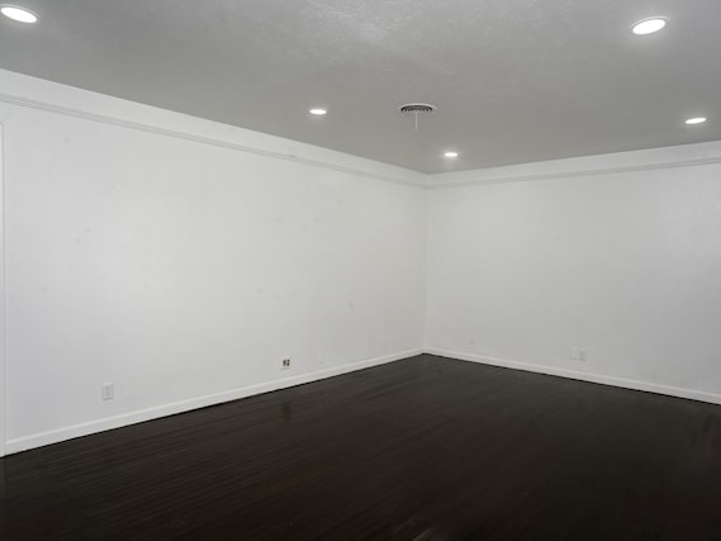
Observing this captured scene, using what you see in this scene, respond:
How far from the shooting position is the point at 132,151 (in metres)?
3.73

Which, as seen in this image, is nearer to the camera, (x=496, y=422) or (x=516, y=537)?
(x=516, y=537)

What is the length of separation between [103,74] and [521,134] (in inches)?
138

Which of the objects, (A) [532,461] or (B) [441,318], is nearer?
(A) [532,461]

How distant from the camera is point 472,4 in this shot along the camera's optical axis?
2132 millimetres

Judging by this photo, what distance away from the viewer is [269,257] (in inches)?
186

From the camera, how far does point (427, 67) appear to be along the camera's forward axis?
9.42 feet

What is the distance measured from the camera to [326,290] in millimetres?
5349

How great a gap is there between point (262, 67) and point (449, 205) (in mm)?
4075

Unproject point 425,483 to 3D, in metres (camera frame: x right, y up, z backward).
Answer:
(0.40, -1.31, -2.88)

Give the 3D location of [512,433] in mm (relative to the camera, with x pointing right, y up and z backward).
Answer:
(1215, -1305, -3712)

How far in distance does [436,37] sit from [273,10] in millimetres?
853

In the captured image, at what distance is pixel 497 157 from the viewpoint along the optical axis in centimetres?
548

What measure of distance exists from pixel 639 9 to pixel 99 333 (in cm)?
395

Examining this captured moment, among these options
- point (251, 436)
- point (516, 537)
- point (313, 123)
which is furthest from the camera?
point (313, 123)

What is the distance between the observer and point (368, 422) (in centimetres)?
393

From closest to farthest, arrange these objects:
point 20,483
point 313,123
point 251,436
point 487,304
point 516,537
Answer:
1. point 516,537
2. point 20,483
3. point 251,436
4. point 313,123
5. point 487,304

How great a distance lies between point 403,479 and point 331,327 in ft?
8.73

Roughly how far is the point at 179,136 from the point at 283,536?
3.20 meters

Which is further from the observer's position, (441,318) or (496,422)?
(441,318)

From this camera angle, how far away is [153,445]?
11.1ft

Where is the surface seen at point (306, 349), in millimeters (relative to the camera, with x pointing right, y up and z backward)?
(-599, -865, -5145)

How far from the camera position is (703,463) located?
322 centimetres
